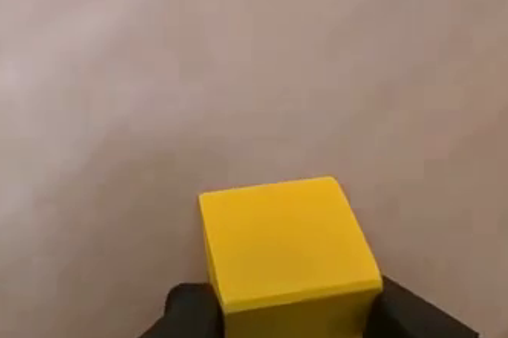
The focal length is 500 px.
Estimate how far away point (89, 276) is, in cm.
10.1
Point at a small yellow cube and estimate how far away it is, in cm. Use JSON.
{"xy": [289, 266], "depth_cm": 8.7}
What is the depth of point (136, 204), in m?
0.10
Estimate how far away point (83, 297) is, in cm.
10.1
